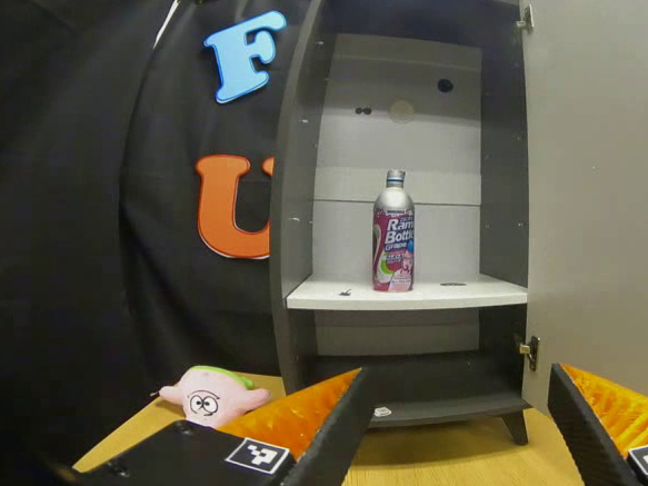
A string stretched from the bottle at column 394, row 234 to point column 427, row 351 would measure 0.330 metres.
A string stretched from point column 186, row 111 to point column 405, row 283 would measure 0.815 metres.
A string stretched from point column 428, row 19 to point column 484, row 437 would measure 0.887 metres.
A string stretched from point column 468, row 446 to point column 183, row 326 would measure 0.757 metres.
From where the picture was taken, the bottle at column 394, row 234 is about 0.486 metres away.
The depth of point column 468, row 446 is 0.482 metres.
